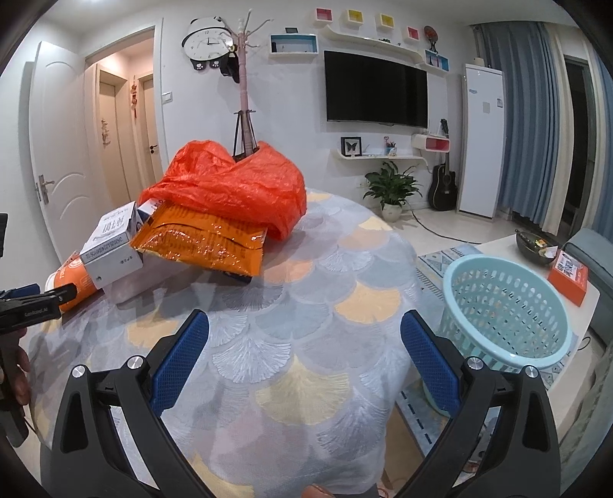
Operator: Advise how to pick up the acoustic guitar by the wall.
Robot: Hold it firmly by the neck.
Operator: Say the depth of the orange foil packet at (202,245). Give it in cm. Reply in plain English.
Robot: The orange foil packet at (202,245) has a depth from the camera of 16.3 cm.
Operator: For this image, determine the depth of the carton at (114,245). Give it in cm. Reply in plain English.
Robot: The carton at (114,245) appears at a camera distance of 13.6 cm.
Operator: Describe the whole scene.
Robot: This is a living room with a table in the foreground, covered by a cloth with a scalloped pattern and holding red and orange bags and some boxes. Behind it are a wall-mounted television, small shelves, a potted plant and a black guitar. A light blue basket sits on the right, and blue curtains hang at the back.
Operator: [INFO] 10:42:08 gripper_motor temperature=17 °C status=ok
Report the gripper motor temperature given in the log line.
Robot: The gripper motor temperature is 17 °C.
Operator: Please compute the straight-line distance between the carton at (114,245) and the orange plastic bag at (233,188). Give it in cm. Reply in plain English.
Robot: Measured point to point, the carton at (114,245) and the orange plastic bag at (233,188) are 11.3 cm apart.
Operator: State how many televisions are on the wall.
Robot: One television.
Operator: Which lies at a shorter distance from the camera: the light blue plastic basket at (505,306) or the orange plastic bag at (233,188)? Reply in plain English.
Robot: Between the orange plastic bag at (233,188) and the light blue plastic basket at (505,306), the nearer to the camera turns out to be the orange plastic bag.
